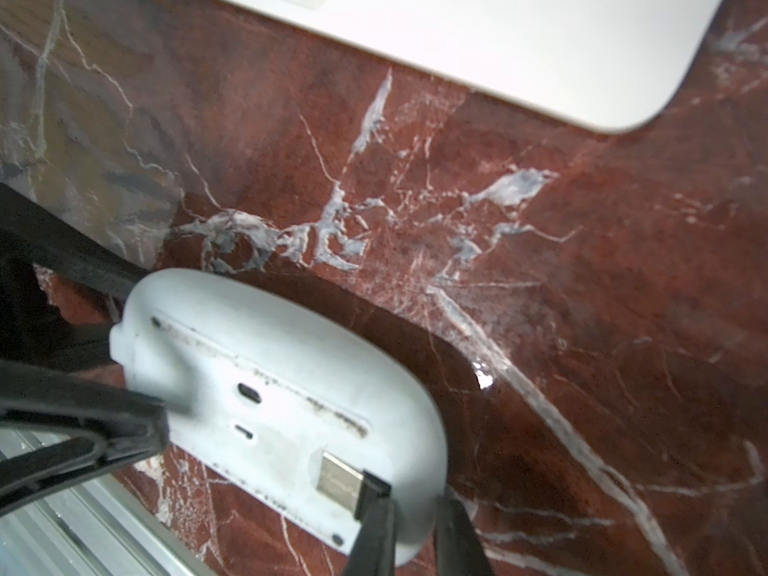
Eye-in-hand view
What offset, measured in the gripper's frame, separates the fingertips from the upturned mouse at 284,373? Use a full sentence.
Answer:
3.3 cm left, 2.5 cm up and 2.0 cm forward to get there.
Robot, how far forward along the approach axis is the laptop at 469,18 from your fingertips? Tell me briefly.
Answer:
4.2 cm from the fingertips.
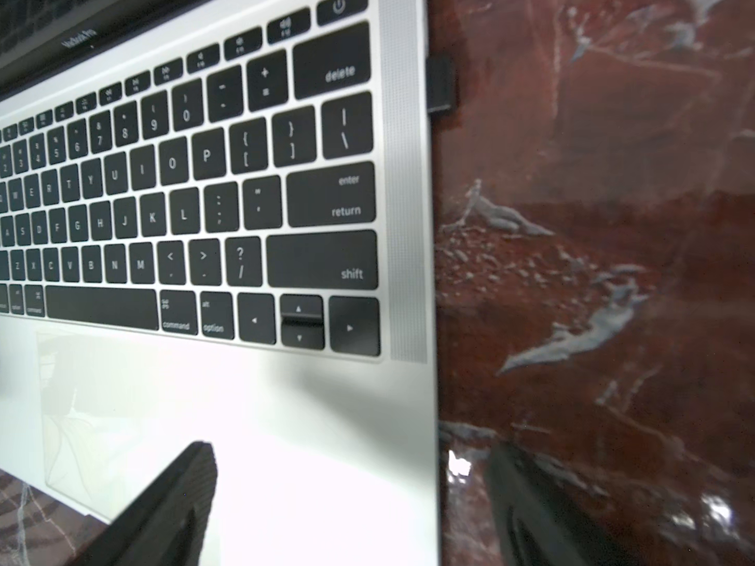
What offset, measured in the gripper's frame, separates the fingertips from the wireless mouse receiver at 440,85? Use a full sentence.
Answer:
2.3 cm right, 8.5 cm up and 4.1 cm forward to get there.
Robot, how far forward along the approach axis is the laptop at 318,401 from your fingertips? Tell me briefly.
Answer:
2.0 cm from the fingertips.
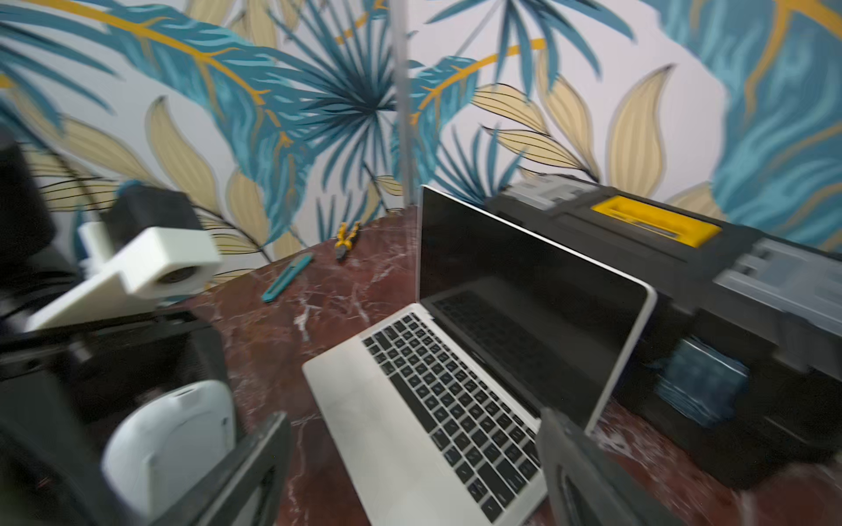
What offset, measured in the gripper's frame, separates the fingertips from the silver wireless mouse at 167,437? Use a full sentence.
Answer:
11.4 cm left, 4.1 cm down and 2.3 cm forward to get there.
